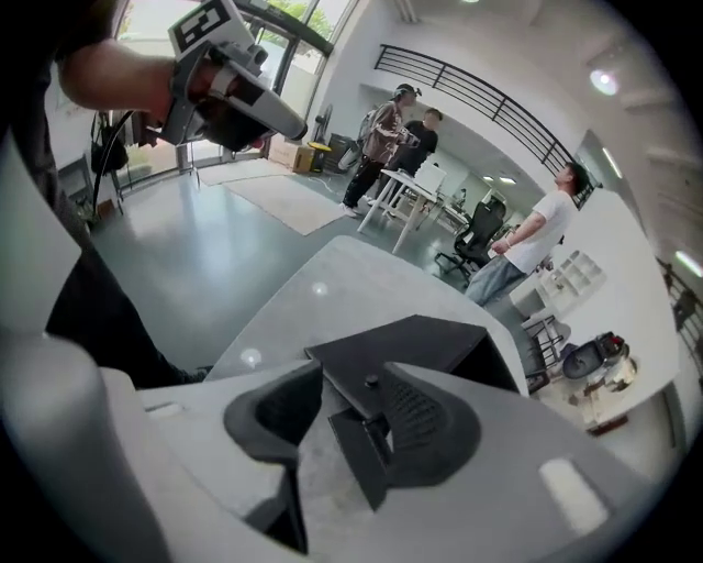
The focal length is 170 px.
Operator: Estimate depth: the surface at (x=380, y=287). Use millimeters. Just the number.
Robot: 303
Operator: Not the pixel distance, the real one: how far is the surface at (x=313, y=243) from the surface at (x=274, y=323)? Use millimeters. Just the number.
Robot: 1414
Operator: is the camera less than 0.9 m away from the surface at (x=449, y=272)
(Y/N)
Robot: N
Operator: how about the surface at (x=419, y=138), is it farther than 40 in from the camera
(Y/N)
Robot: Y
